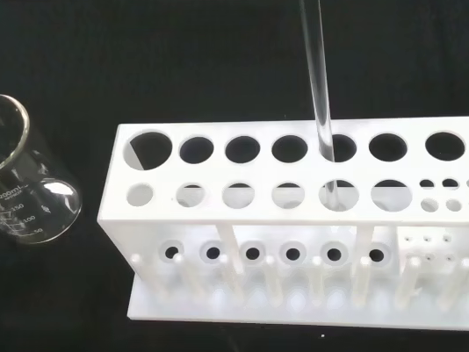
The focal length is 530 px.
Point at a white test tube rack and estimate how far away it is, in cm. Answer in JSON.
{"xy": [220, 221], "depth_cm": 30.2}
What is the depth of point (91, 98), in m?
0.476
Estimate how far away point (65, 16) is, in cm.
53.5
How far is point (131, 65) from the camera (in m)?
0.492
